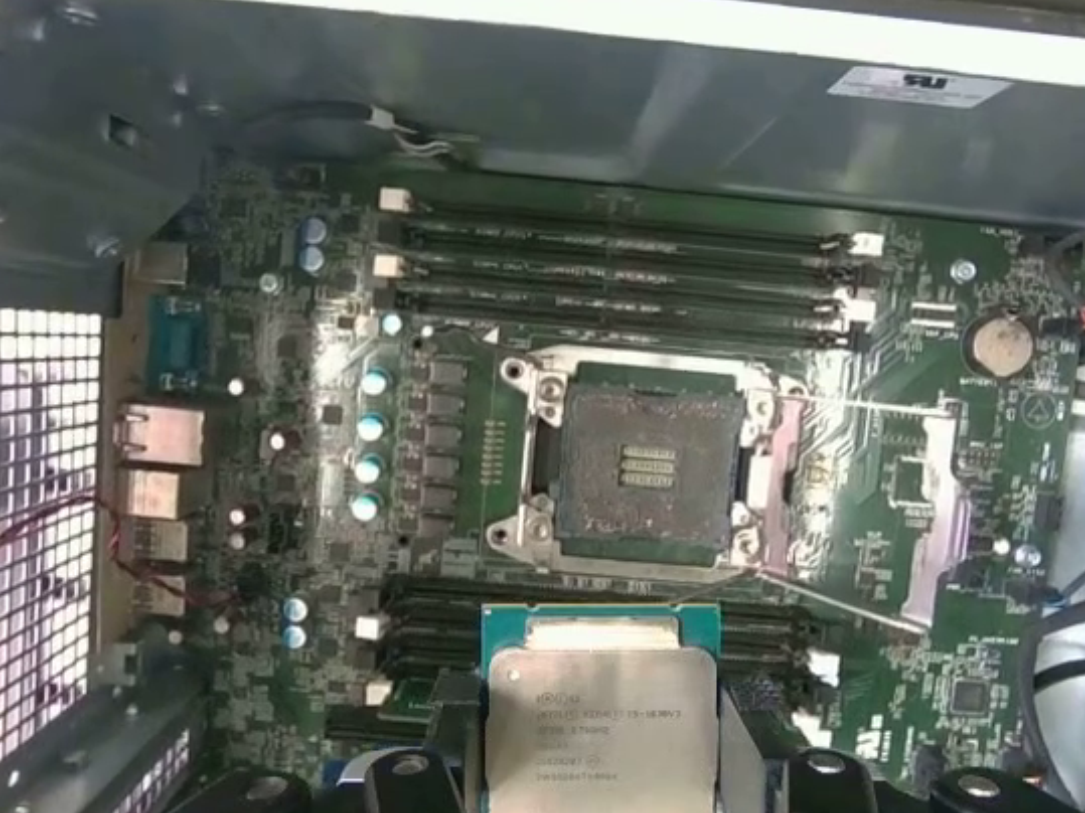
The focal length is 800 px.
Of the statements the bare socket at (645, 459) is nearer or the cpu at (602, 729) is nearer, regarding closeness to the lens, which one holds?

The cpu is nearer.

Does `assert z(the bare socket at (645, 459)) >= z(the cpu at (602, 729))` pass, with z the distance along the camera's optical axis?

Yes.

